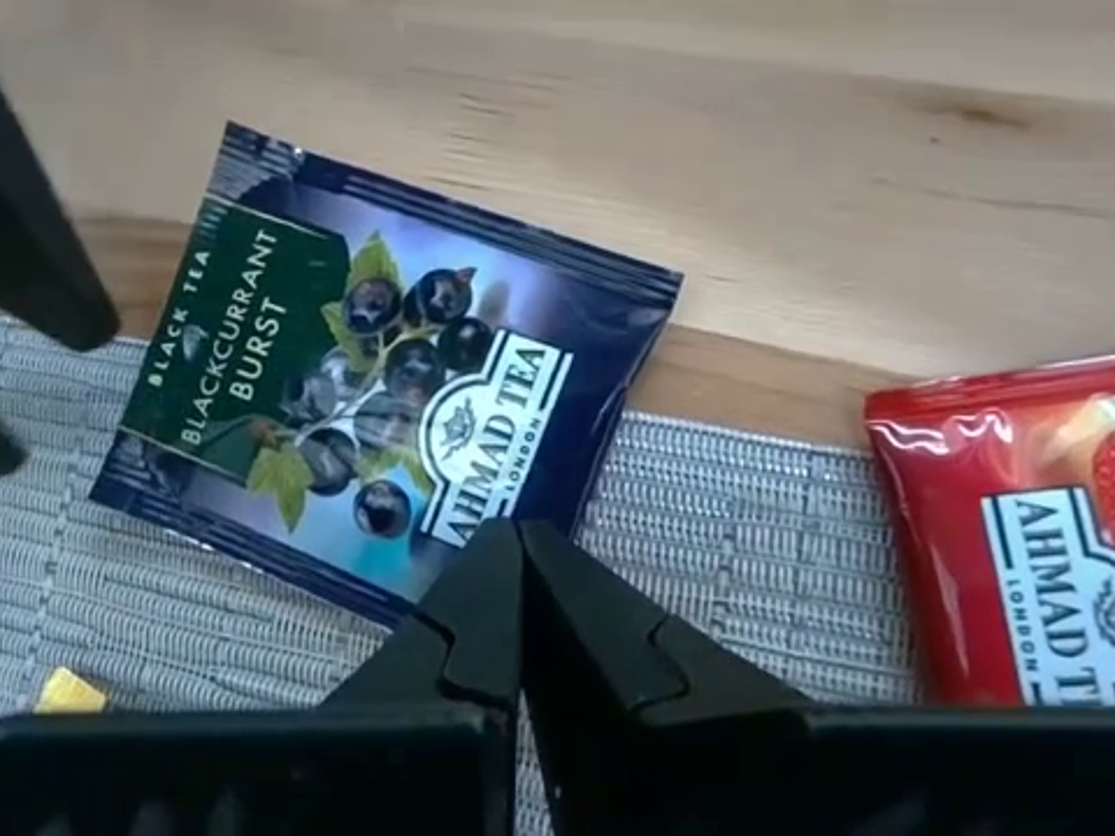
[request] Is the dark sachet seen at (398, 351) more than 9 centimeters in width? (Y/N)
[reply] N
